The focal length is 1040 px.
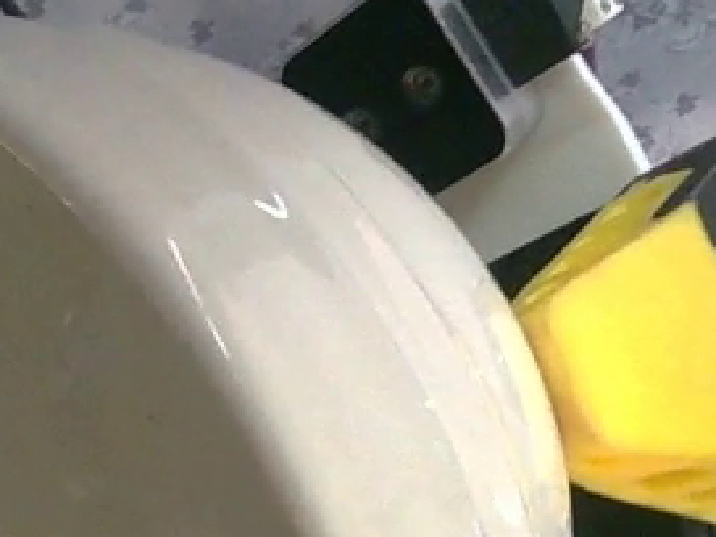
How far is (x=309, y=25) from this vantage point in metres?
0.557

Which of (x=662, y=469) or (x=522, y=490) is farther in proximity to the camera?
(x=662, y=469)

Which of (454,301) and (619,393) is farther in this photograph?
(619,393)

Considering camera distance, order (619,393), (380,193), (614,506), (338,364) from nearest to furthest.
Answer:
(338,364) → (380,193) → (619,393) → (614,506)

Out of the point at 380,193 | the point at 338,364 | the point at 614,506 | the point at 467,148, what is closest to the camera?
the point at 338,364

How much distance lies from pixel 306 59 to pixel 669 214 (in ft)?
0.370

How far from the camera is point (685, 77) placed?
1.768 feet

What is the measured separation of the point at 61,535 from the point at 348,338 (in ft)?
0.235

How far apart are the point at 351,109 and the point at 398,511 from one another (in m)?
0.154

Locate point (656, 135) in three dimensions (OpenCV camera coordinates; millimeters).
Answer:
(163, -73, 555)

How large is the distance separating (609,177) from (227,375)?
0.162m

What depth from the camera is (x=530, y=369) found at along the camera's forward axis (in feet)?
0.347

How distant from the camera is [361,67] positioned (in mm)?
216

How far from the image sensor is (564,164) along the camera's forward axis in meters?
0.219

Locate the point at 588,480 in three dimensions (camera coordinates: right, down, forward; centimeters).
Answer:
(2.9, 2.7, 12.7)

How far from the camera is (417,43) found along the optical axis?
209 mm

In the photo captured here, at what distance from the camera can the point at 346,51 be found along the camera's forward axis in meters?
0.216

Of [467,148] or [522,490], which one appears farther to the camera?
[467,148]

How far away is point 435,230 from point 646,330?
0.036 m

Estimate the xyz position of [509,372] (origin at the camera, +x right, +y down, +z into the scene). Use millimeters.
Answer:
(15, 10, 98)

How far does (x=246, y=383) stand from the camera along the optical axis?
72 millimetres

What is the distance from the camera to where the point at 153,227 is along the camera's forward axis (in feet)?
0.252
